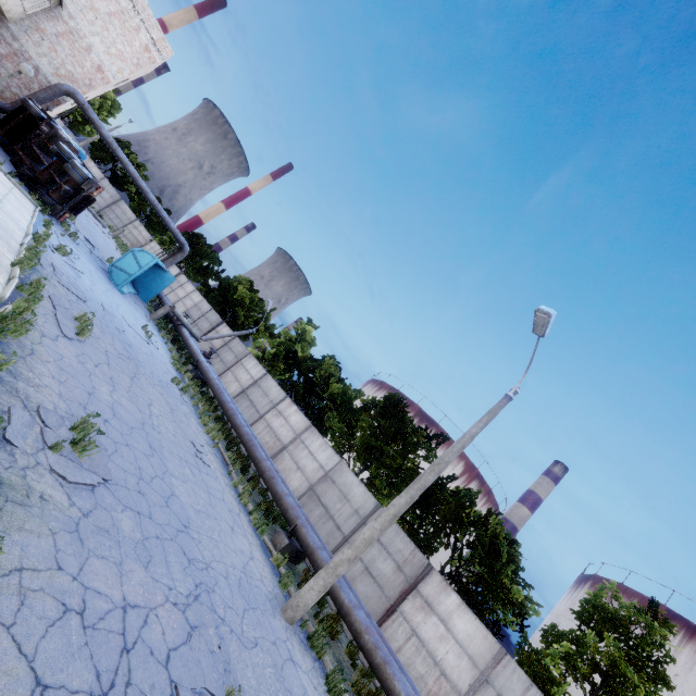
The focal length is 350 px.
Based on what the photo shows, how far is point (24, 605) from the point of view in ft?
11.0

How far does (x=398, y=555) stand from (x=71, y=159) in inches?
941

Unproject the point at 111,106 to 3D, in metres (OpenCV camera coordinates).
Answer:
(-29.78, -30.46, 43.81)

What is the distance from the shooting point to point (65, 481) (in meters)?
4.96

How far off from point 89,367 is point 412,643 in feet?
41.8

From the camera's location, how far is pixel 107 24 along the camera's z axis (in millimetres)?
22562

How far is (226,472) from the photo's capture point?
517 inches

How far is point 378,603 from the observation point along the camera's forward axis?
40.1ft

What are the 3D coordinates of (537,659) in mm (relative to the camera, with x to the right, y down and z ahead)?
(6177, 10142, 11328)

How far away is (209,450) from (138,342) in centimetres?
621

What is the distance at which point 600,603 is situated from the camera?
467 inches

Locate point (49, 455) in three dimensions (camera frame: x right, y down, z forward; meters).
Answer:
(-4.41, 1.58, 5.14)

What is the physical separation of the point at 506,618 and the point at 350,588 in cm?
816

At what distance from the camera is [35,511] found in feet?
13.8

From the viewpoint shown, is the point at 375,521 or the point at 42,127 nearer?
the point at 375,521

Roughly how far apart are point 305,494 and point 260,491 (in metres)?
2.03

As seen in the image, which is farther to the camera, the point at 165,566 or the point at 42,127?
the point at 42,127

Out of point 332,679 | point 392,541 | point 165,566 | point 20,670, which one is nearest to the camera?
point 20,670

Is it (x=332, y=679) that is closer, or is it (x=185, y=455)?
(x=332, y=679)

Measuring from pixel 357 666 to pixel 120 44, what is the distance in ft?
118

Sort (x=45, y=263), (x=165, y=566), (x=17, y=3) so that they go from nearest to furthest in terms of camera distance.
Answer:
(x=165, y=566)
(x=45, y=263)
(x=17, y=3)

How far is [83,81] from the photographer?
23031 mm

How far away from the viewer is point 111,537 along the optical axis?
5078 millimetres
